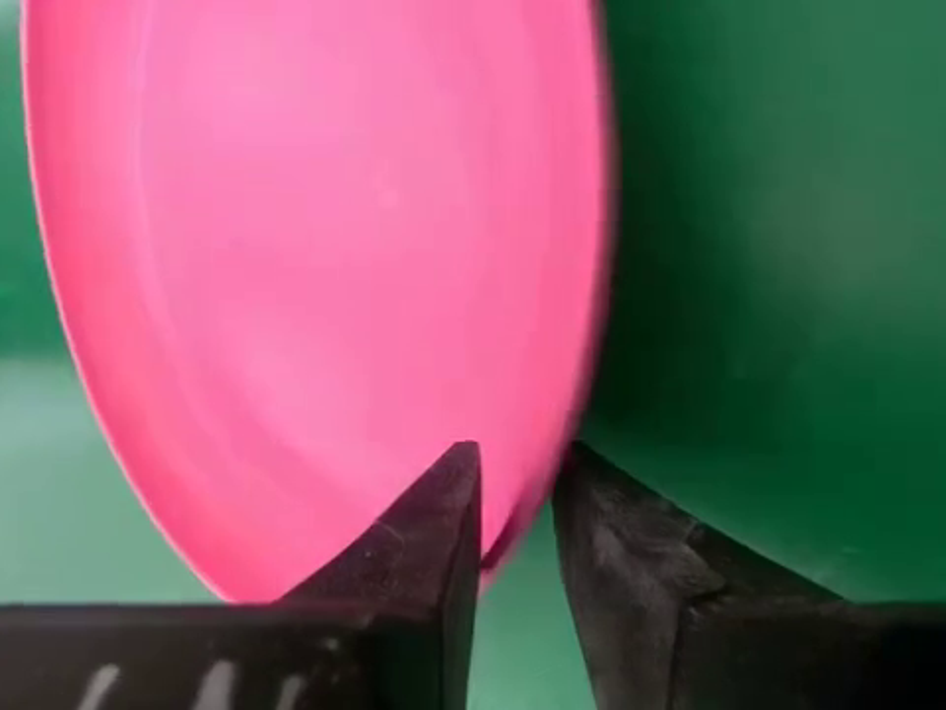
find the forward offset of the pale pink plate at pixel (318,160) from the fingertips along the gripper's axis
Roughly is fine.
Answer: approximately 0.06 metres
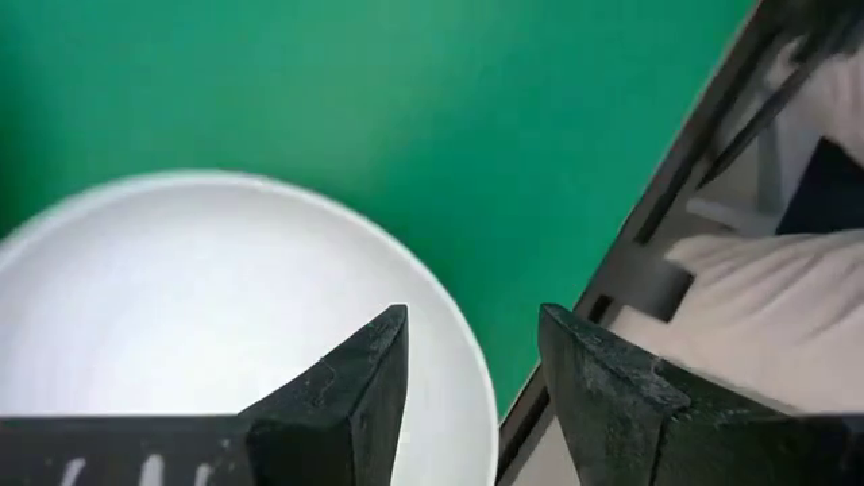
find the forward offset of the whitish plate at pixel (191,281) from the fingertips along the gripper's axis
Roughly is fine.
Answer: approximately 0.07 metres
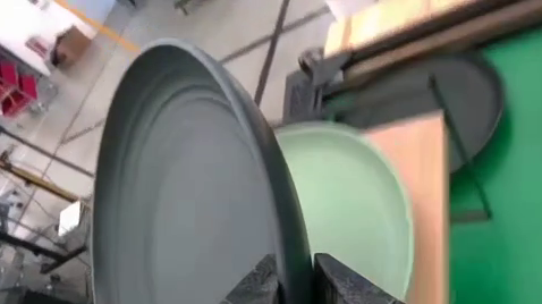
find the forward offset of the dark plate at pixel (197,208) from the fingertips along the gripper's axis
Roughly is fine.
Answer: approximately 0.06 metres
